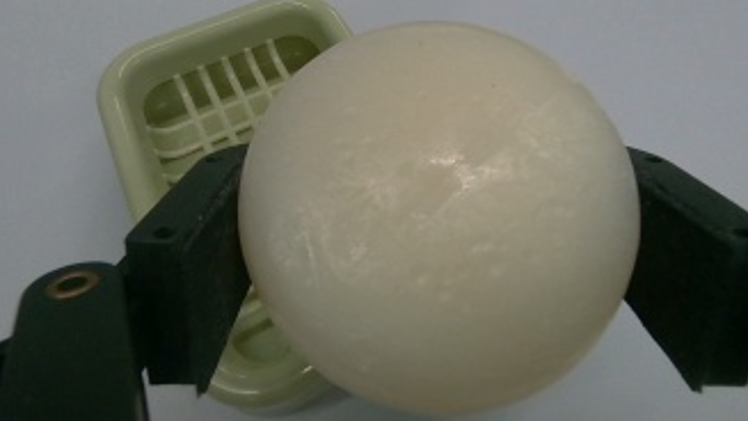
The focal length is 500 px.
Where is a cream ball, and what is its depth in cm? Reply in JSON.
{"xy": [438, 197], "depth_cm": 6.8}
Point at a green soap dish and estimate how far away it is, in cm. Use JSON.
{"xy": [193, 83], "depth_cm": 17.7}
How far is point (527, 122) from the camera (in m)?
0.073
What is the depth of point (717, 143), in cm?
19.2
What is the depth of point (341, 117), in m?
0.075
